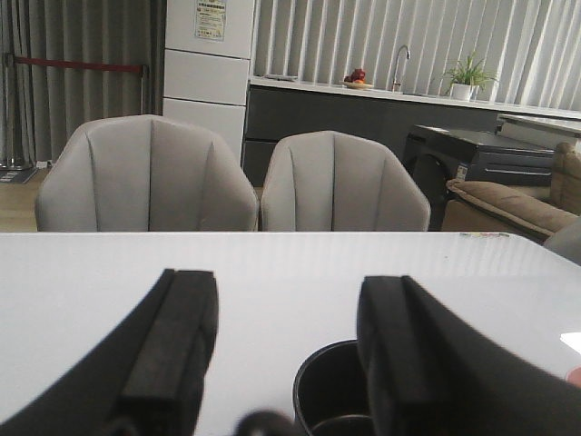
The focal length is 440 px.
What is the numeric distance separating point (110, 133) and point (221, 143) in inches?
10.57

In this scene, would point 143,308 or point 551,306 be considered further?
point 551,306

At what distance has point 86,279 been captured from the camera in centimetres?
65.9

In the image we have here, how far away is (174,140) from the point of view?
113.2cm

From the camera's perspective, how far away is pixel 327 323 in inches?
24.49

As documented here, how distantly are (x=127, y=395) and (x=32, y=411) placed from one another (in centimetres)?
1.3

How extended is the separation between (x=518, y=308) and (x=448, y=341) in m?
0.756

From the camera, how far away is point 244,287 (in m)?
0.691

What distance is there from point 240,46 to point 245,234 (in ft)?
8.236

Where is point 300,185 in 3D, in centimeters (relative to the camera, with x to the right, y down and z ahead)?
(2.4, -3.3, 122.5)

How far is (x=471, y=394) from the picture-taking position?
74mm

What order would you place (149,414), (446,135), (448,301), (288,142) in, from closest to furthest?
1. (149,414)
2. (448,301)
3. (288,142)
4. (446,135)

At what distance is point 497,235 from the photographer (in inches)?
42.49

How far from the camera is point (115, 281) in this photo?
0.664 metres

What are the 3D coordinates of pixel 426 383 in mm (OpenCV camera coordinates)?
(25, 34, 83)

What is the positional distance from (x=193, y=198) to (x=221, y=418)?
74.5cm

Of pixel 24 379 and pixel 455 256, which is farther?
pixel 455 256

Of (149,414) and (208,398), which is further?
(208,398)

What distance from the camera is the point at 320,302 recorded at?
0.677 metres

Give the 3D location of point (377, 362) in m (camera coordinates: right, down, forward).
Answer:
(0.018, 0.035, 0.095)

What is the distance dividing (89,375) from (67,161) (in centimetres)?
102.9

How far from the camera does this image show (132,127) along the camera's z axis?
3.617 feet

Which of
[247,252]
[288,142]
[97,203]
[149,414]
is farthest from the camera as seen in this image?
[288,142]
